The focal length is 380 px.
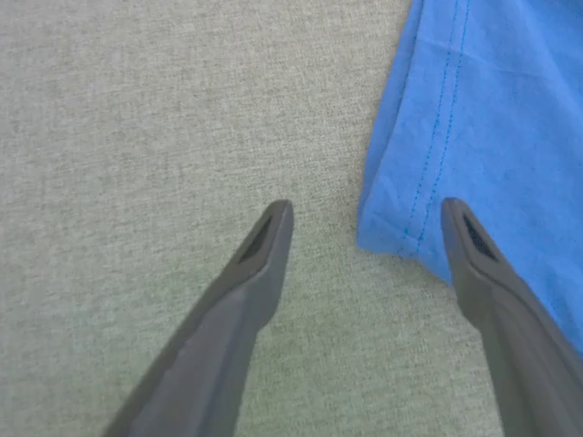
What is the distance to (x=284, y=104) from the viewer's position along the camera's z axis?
0.14 m

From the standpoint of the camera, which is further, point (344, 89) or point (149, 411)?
point (344, 89)

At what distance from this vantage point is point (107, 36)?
157 mm

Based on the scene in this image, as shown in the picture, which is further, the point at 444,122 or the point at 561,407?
the point at 444,122

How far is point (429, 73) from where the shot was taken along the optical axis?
0.14 m

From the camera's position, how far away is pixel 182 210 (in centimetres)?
14.1

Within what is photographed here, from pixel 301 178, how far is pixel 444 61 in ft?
0.24

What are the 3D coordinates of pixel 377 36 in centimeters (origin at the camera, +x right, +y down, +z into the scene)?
(3.4, -7.4, 14.4)

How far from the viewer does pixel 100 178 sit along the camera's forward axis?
147 millimetres

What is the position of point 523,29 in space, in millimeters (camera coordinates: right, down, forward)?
(91, -75, 131)

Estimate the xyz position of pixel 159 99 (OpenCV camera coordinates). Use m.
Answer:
(-0.050, -0.046, 0.149)

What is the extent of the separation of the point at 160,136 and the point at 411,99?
0.10m

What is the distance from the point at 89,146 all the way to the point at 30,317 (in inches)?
2.44

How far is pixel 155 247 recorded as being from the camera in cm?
14.1

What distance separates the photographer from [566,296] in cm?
10.7

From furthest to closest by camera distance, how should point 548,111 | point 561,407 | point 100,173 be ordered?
1. point 100,173
2. point 548,111
3. point 561,407

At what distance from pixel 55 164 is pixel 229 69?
73 mm

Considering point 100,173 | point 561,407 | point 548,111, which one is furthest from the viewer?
point 100,173

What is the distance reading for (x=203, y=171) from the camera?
5.62 inches

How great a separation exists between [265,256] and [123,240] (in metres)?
0.08

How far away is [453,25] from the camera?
0.14 metres

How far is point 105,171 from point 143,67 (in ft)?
0.14
